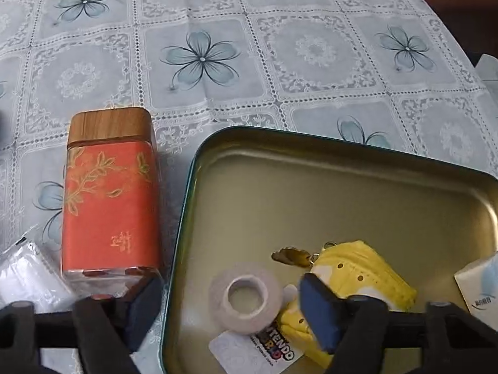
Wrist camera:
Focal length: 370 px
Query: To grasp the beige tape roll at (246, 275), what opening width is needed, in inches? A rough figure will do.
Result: It's about 2 inches across.
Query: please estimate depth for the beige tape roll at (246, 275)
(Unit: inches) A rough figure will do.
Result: About 10 inches from the camera.
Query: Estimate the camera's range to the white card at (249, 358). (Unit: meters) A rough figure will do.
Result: I'd say 0.25 meters.
